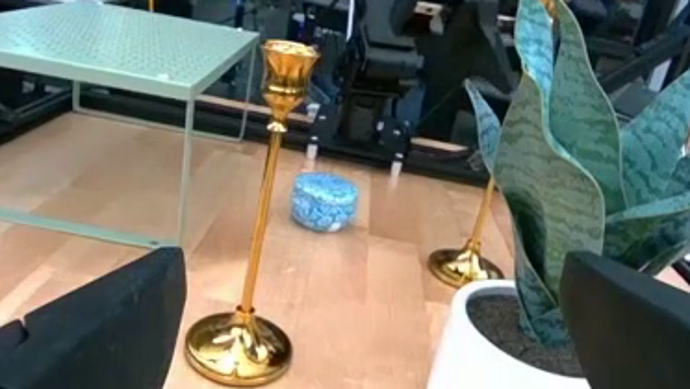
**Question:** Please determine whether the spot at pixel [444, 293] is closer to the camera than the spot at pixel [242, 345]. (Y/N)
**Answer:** N

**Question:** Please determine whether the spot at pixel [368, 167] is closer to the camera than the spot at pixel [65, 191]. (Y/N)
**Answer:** N

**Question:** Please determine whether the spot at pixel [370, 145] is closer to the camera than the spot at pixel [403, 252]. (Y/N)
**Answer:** N

